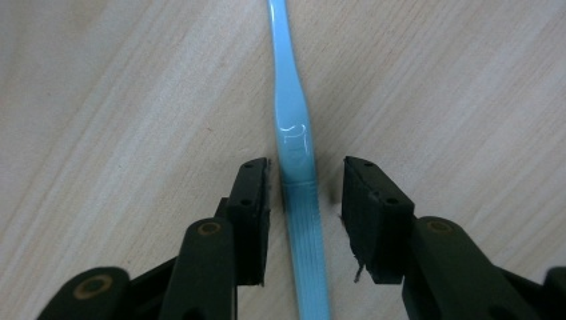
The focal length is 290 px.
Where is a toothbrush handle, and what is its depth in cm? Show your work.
Location: (294, 134)
Edge pixels: (279, 162), (314, 158)
Span in pixels = sqrt((314 - 279)^2 + (162 - 158)^2) = 35 px
True span ≈ 1.3 cm
Depth = focal length * true span / span in pixels = 290 * 1.3 / 35 = 10.8 cm
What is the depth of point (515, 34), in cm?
10.4
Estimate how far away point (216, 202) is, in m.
0.112
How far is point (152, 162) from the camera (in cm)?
10.8
